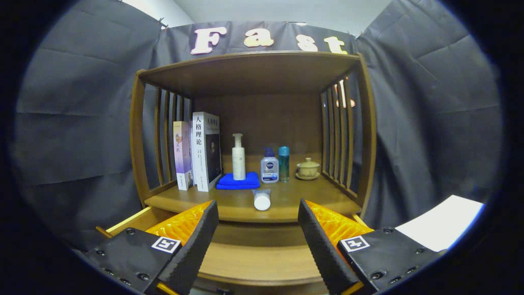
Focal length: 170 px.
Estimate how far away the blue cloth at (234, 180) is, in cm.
53.5
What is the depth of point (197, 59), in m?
0.32
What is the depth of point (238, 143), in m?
0.56
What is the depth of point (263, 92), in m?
0.61
